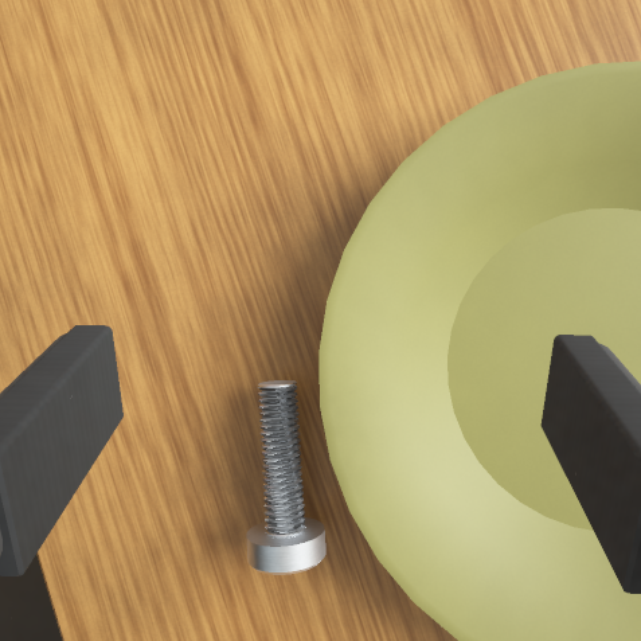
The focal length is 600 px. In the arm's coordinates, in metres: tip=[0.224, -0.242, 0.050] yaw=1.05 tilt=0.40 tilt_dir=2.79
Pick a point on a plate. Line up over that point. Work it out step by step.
Plate: at (612, 251)
Going straight down, the gripper lands at: (353, 349)
Offset right in the image ≈ 0.074 m
Offset up in the image ≈ 0.029 m
Image right, in the arm's axes = (cos(yaw), sin(yaw)) = (cos(1.05), sin(1.05)) = (0.498, 0.867)
Image up, in the arm's axes = (-sin(yaw), cos(yaw)) = (-0.867, 0.498)
Move = offset right · image right + offset up · image up = 0.074 · (0.498, 0.867) + 0.029 · (-0.867, 0.498) = (0.012, 0.079) m
Goal = tip + move = (0.224, -0.242) + (0.012, 0.079) = (0.236, -0.163) m
Length of the move = √(0.012² + 0.079²) = 0.080 m
Lined up to begin with (within 0.02 m)? 0.080 ≥ 0.02, so no
